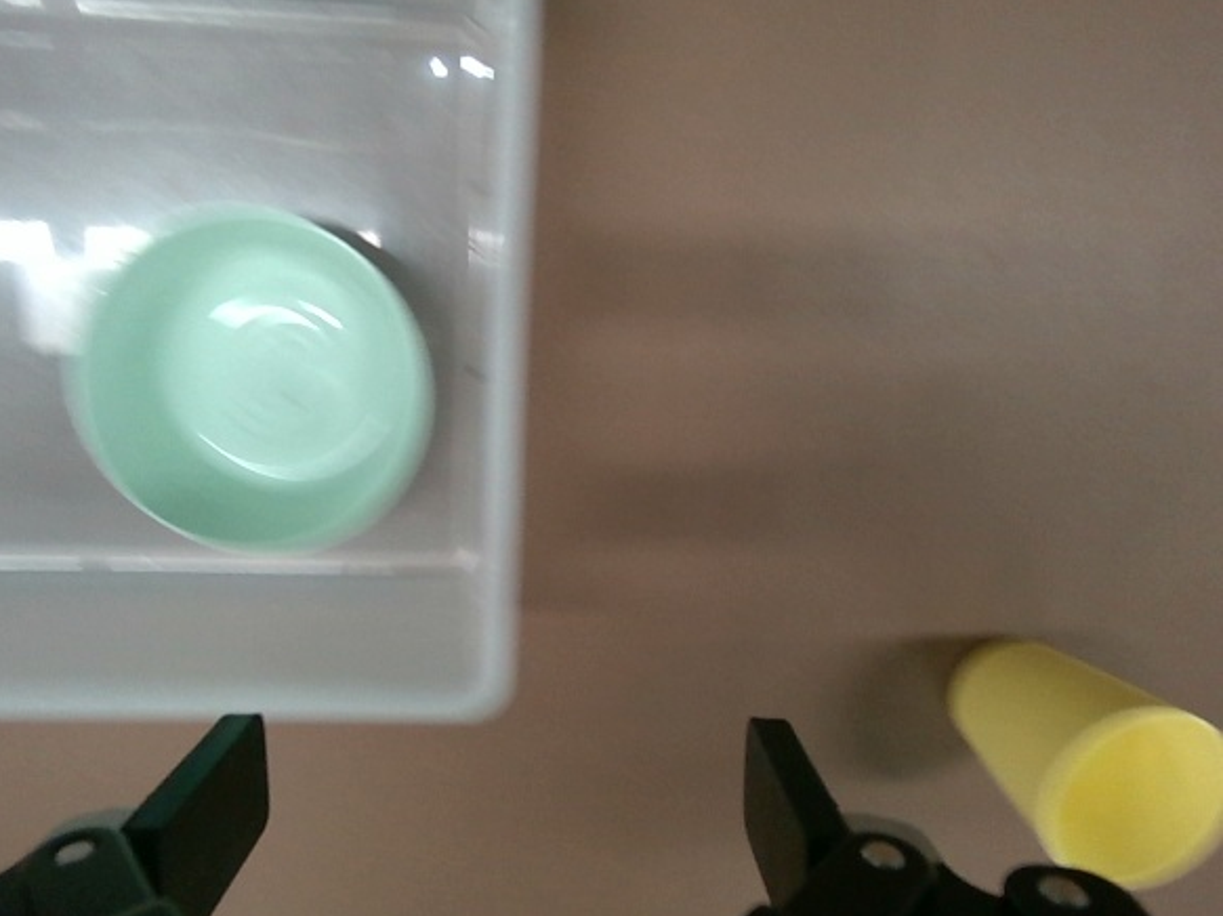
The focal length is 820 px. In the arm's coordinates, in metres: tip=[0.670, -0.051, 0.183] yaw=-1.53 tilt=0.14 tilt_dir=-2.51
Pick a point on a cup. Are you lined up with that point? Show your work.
Cup: pixel (1108, 769)
Where the gripper would land: (500, 595)
Gap right in the image ≈ 0.255 m
Gap up in the image ≈ -0.108 m
Image right, in the arm's axes = (cos(yaw), sin(yaw)) = (cos(-1.53), sin(-1.53)) = (0.041, -0.999)
Image up, in the arm's axes = (-sin(yaw), cos(yaw)) = (0.999, 0.041)
Move = gap right × image right + gap up × image up = 0.255 × (0.041, -0.999) + (-0.108) × (0.999, 0.041) = (-0.097, -0.259) m
Goal = tip + move = (0.670, -0.051) + (-0.097, -0.259) = (0.573, -0.310) m
Distance to move = √((-0.097)² + (-0.259)²) = 0.277 m
Lined up (within 0.02 m)? 0.277 ≥ 0.02, so no
